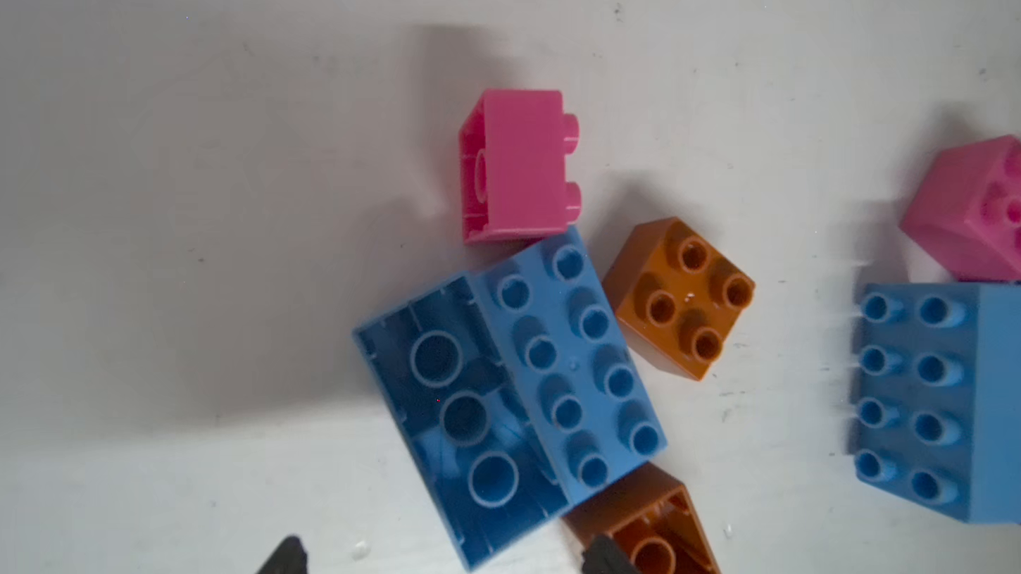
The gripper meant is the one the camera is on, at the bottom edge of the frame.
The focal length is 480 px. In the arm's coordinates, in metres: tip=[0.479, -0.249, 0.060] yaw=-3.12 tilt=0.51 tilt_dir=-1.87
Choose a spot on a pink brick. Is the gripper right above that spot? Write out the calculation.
Pink brick: pixel (517, 165)
Spot straight below the gripper: (412, 478)
Error right in the picture ≈ 0.020 m
Error up in the picture ≈ 0.078 m
Picture right, in the arm's axes = (cos(yaw), sin(yaw)) = (cos(-3.12), sin(-3.12)) = (-1.000, -0.022)
Picture up, in the arm's axes = (-sin(yaw), cos(yaw)) = (0.022, -1.000)
Move = error right × picture right + error up × picture up = 0.020 × (-1.000, -0.022) + 0.078 × (0.022, -1.000) = (-0.018, -0.078) m
New position = tip + move = (0.479, -0.249) + (-0.018, -0.078) = (0.461, -0.327) m
Length of the move = √((-0.018)² + (-0.078)²) = 0.080 m
Lined up (within 0.02 m)? 0.080 ≥ 0.02, so no
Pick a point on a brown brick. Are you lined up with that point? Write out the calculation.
Brown brick: pixel (673, 560)
Spot straight below the gripper: (412, 478)
Error right in the picture ≈ 0.068 m
Error up in the picture ≈ -0.017 m
Picture right, in the arm's axes = (cos(yaw), sin(yaw)) = (cos(-3.12), sin(-3.12)) = (-1.000, -0.022)
Picture up, in the arm's axes = (-sin(yaw), cos(yaw)) = (0.022, -1.000)
Move = error right × picture right + error up × picture up = 0.068 × (-1.000, -0.022) + (-0.017) × (0.022, -1.000) = (-0.068, 0.016) m
New position = tip + move = (0.479, -0.249) + (-0.068, 0.016) = (0.411, -0.233) m
Length of the move = √((-0.068)² + 0.016²) = 0.070 m
Lined up (within 0.02 m)? 0.070 ≥ 0.02, so no
